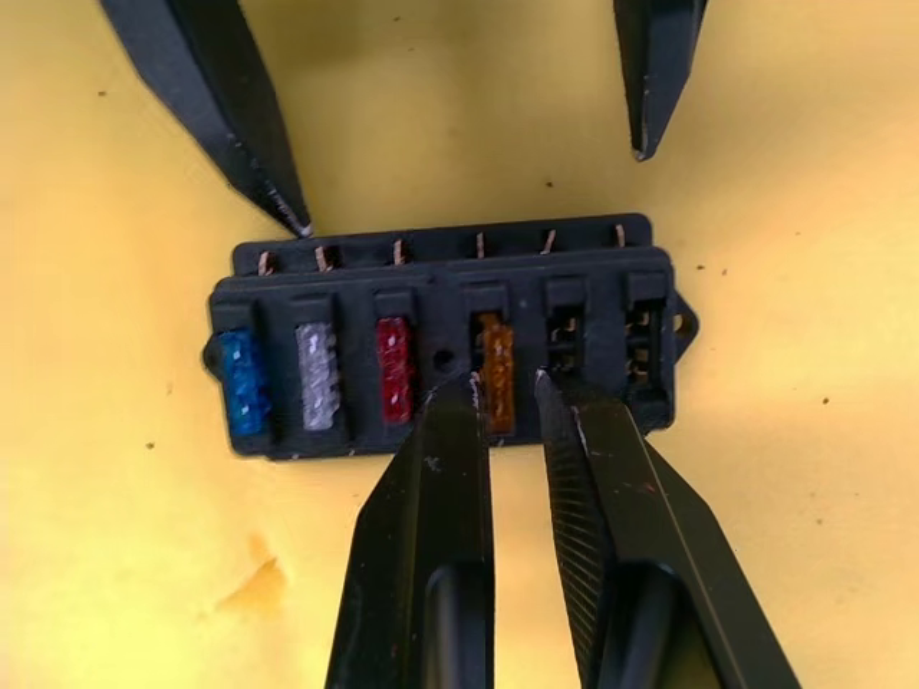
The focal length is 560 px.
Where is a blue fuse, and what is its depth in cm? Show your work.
Pixel: (241, 382)
Opposite edges: (238, 328), (251, 435)
Size in the image = √((251 - 238)² + (435 - 328)²) = 108 px
Real size ≈ 2.1 cm
Depth = focal length · real size / size in the image = 560 · 2.1 / 108 = 10.9 cm
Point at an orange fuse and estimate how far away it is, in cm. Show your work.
Pixel: (494, 368)
Opposite edges: (495, 314), (498, 433)
Size in the image = √((498 - 495)² + (433 - 314)²) = 119 px
Real size ≈ 2.3 cm
Depth = focal length · real size / size in the image = 560 · 2.3 / 119 = 10.8 cm
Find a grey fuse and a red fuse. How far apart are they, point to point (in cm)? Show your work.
Grey fuse: pixel (318, 376), depth ≈ 10.7 cm
Red fuse: pixel (395, 368), depth ≈ 10.7 cm
Difference in the image plane ≈ 1.5 cm
Depth difference = 10.7 - 10.7 = 0.0 cm
Straight-line distance = √(difference in the image plane² + depth difference²) = √(1.5² + 0.0²) = 1.5 cm
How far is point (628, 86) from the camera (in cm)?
10.4
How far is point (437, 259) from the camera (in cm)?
12.3
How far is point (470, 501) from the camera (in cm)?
6.3
